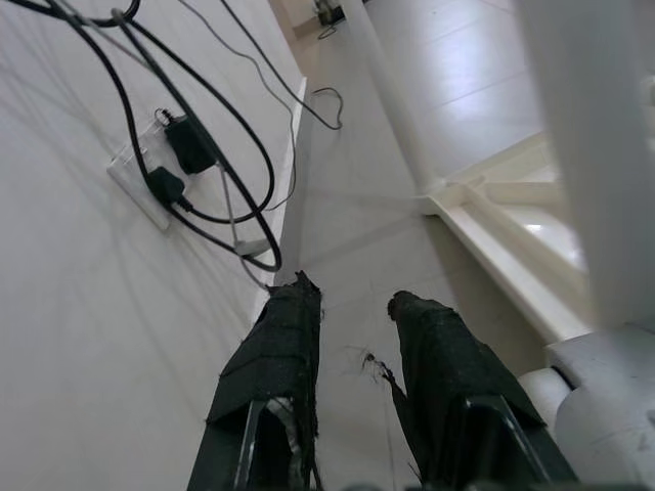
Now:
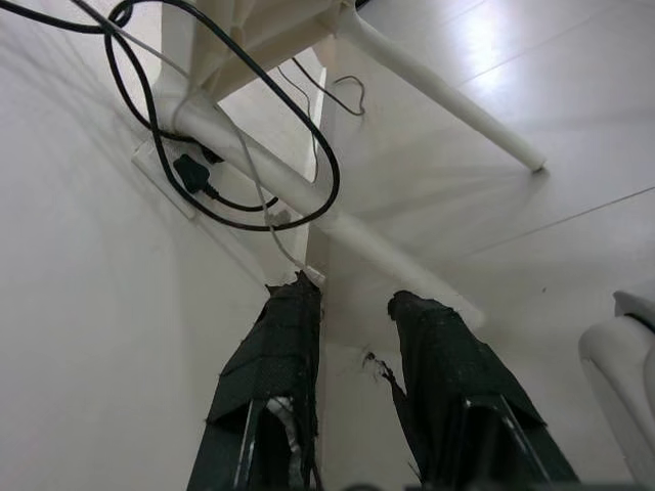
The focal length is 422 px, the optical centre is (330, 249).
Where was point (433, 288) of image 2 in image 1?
hidden
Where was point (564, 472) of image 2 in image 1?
on the gripper
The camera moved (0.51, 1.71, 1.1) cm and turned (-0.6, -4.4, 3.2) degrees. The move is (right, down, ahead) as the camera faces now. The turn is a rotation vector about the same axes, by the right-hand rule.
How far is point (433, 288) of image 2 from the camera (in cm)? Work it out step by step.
Same point in image 1: hidden, so can't triangulate
Depth by eye ≈ 47.8 cm
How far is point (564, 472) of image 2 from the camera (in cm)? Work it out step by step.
Same point in image 1: it moves with the camera, so can't triangulate
Depth by eye ≈ 6.3 cm
